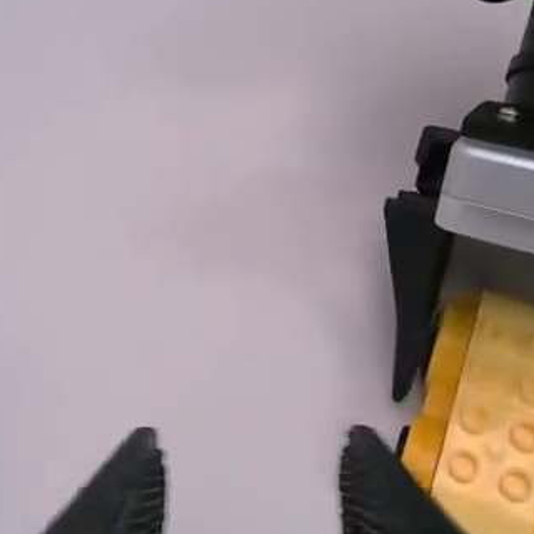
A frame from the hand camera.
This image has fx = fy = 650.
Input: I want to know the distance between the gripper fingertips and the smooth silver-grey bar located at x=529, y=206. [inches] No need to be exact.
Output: 5 inches
